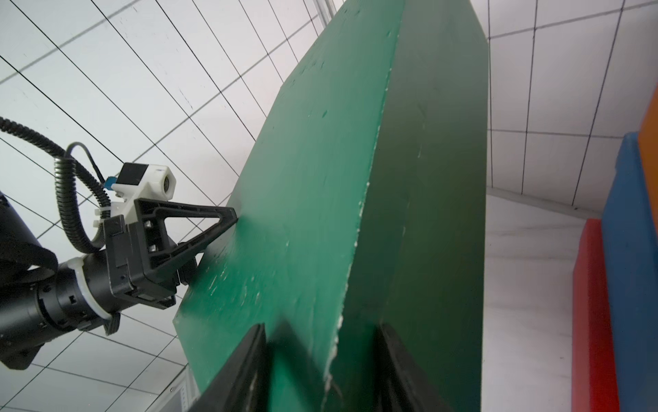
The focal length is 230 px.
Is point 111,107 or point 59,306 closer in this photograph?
point 59,306

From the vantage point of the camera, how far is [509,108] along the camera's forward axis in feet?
1.350

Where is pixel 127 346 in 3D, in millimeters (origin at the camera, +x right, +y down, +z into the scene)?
(-446, 302, 527)

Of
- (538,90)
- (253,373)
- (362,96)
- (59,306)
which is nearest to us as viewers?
(253,373)

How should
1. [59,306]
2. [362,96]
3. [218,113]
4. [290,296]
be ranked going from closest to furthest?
[290,296] < [362,96] < [59,306] < [218,113]

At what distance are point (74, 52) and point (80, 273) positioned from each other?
1.225 ft

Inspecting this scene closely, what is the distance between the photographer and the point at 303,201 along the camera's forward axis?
0.126 metres

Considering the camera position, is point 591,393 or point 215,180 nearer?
point 591,393

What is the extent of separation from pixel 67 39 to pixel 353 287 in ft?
1.816

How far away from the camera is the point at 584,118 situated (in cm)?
34.6

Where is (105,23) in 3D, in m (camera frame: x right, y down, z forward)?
(-0.350, -0.272, 0.370)

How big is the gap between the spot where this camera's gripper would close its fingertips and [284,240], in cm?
4.8

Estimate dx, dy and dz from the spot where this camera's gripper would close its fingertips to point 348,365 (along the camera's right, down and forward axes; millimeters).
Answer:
(7, -6, -27)

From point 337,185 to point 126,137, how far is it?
0.498 meters

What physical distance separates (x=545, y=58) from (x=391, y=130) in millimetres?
416

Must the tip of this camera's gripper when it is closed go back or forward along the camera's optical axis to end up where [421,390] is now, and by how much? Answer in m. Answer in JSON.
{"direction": "back", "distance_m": 0.038}

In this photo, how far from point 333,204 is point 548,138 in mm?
498

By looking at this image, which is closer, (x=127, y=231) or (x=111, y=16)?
(x=127, y=231)

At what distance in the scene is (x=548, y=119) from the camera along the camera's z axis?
0.379m

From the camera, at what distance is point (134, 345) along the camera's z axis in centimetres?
53.5

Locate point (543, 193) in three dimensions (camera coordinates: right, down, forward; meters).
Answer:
(0.446, -0.021, 0.461)

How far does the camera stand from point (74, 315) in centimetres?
19.2

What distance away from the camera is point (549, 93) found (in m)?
0.358

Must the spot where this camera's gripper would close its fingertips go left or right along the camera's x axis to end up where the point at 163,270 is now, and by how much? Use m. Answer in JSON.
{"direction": "left", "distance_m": 0.127}

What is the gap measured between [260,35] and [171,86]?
213 millimetres

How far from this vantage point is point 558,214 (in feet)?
1.434

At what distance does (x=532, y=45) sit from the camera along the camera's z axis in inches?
13.24
